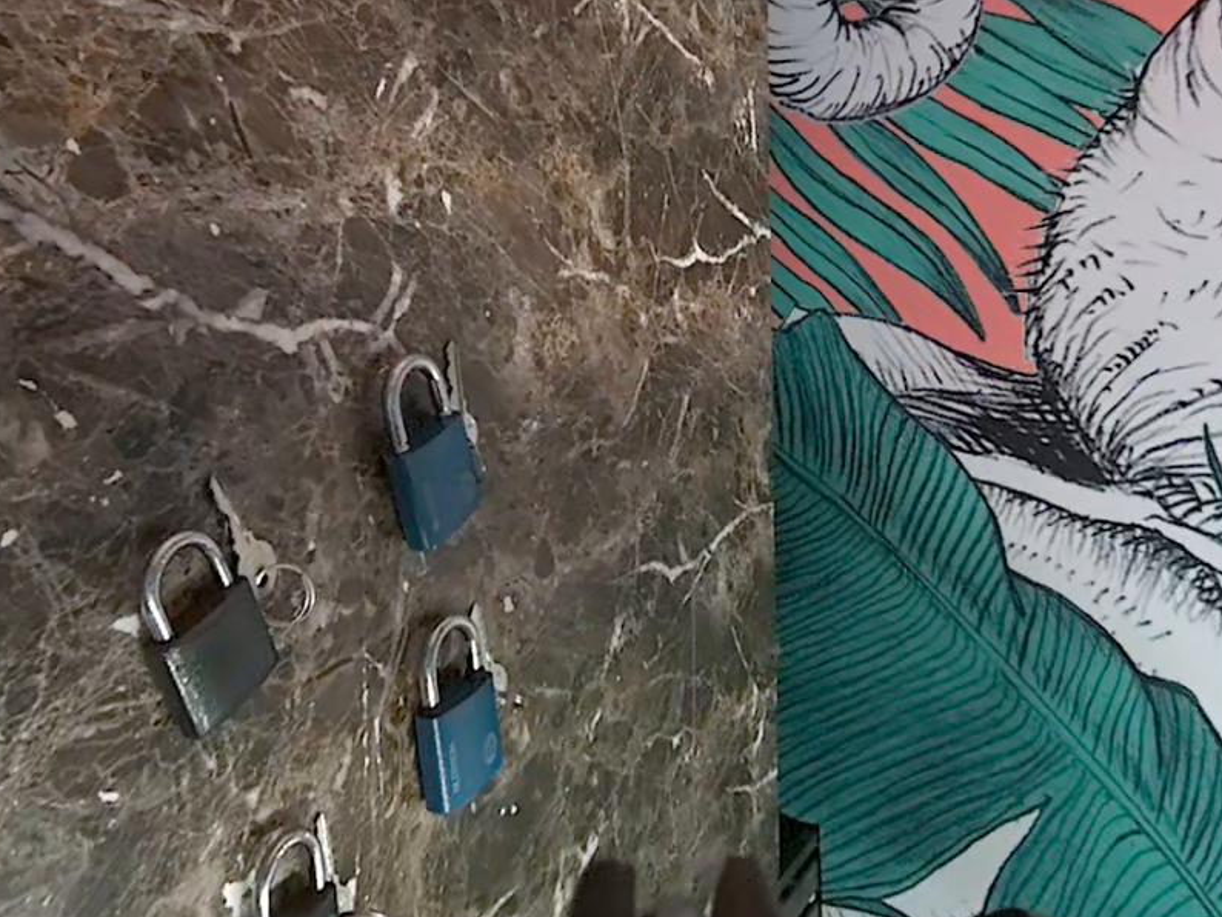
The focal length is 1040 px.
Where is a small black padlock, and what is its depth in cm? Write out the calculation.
Position in the image: (220, 657)
Opposite edges: (169, 537), (241, 706)
Size in pixels = √((241 − 169)² + (706 − 537)²) = 184 px
Actual size ≈ 4.8 cm
Distance from the camera = focal length × actual size ÷ size in pixels = 1040 × 4.8 ÷ 184 = 27.1 cm
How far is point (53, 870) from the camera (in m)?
0.256
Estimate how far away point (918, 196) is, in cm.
76.0
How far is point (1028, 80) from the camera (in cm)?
72.8
